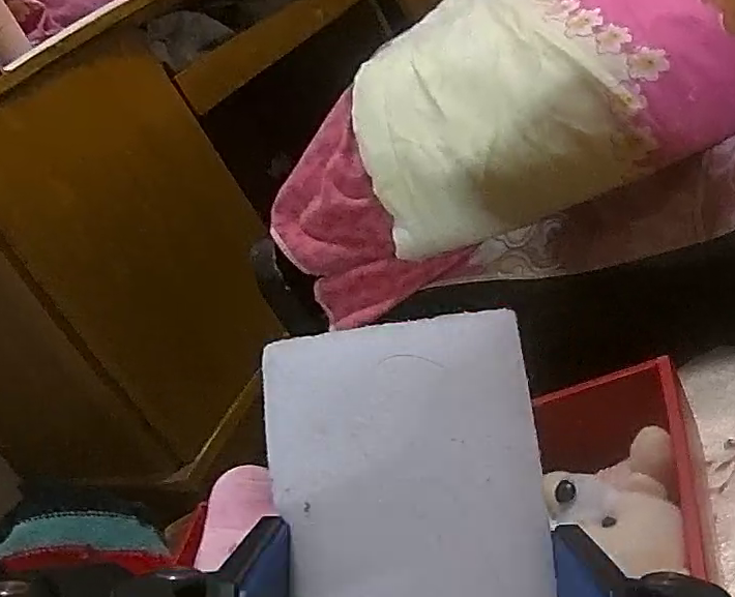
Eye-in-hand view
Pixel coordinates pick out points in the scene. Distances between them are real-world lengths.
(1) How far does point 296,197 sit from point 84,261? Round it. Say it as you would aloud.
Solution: Forty centimetres.
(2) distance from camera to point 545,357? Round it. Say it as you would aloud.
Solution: Fifty-two centimetres.
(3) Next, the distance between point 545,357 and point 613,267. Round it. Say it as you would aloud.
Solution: Nine centimetres.
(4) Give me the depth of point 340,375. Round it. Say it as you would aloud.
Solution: Fifteen centimetres.
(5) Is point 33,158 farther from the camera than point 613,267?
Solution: Yes.
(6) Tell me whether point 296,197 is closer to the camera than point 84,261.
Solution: Yes.
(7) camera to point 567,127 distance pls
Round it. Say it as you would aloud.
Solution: Forty-one centimetres.
